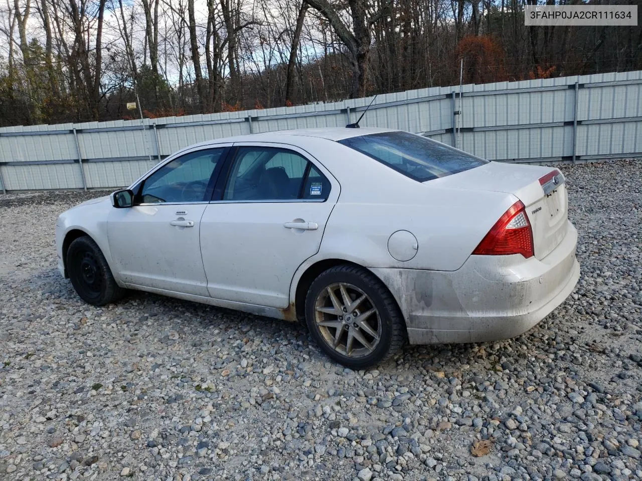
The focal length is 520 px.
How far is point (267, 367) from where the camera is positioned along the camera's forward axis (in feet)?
12.3

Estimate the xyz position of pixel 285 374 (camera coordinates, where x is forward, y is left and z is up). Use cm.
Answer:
(362, 25, -93)

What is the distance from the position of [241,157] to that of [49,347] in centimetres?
226

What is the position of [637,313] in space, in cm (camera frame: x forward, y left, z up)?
(407, -246, -57)

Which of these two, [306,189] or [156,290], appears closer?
[306,189]

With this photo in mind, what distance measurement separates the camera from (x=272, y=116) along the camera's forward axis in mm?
13266

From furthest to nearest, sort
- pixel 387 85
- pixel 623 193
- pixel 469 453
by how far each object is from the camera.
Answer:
pixel 387 85
pixel 623 193
pixel 469 453

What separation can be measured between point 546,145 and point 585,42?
1605 centimetres

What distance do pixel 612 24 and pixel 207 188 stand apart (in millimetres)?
24085

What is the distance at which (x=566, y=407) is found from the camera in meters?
2.95

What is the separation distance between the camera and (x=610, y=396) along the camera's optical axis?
301cm

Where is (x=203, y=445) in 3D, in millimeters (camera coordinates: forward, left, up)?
(2896, 651, -1136)

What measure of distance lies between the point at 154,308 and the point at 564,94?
1061 centimetres

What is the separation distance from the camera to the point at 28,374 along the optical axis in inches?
153

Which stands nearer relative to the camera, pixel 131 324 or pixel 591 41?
pixel 131 324

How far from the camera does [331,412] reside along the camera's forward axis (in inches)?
123

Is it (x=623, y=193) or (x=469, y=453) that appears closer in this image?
(x=469, y=453)

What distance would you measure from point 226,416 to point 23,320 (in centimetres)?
293

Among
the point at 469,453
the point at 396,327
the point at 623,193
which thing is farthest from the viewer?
the point at 623,193

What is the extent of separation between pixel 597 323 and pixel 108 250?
420cm

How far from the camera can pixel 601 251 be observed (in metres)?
5.75

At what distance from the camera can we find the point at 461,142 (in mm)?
12508

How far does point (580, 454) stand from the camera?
2.55 m
